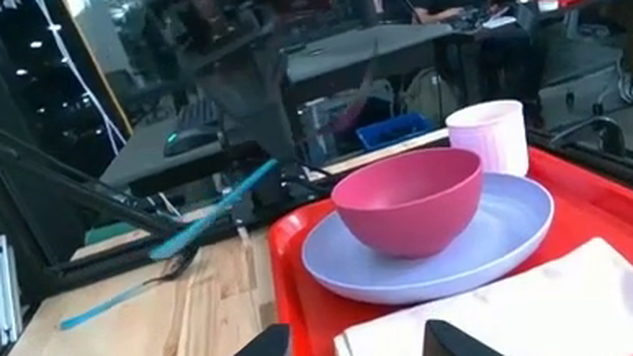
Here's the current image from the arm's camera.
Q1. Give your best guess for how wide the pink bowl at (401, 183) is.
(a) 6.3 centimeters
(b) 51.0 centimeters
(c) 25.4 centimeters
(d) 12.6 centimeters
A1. d

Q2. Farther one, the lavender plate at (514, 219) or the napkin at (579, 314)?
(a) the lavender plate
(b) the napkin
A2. a

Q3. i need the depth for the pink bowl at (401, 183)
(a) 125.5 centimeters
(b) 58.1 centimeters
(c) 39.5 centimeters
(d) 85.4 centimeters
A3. b

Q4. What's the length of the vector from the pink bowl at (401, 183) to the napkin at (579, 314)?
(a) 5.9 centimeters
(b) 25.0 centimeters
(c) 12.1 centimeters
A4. b

